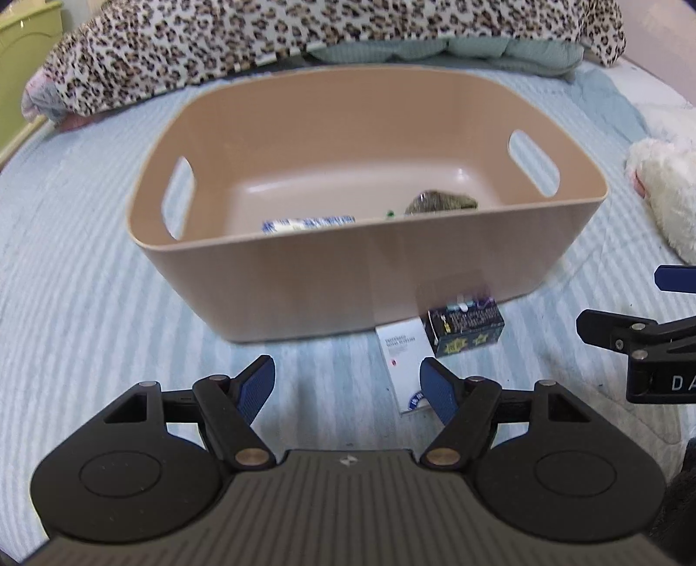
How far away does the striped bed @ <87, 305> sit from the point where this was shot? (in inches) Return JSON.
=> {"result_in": 9.1}
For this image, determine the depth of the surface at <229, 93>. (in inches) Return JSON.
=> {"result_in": 9.2}
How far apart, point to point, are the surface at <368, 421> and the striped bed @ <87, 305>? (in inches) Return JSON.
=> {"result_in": 10.6}
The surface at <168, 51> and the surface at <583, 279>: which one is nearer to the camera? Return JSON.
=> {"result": "surface at <583, 279>"}
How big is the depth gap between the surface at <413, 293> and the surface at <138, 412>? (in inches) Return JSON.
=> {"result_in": 4.1}
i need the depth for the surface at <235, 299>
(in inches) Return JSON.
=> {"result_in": 6.3}
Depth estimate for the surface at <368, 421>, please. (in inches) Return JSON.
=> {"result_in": 7.3}
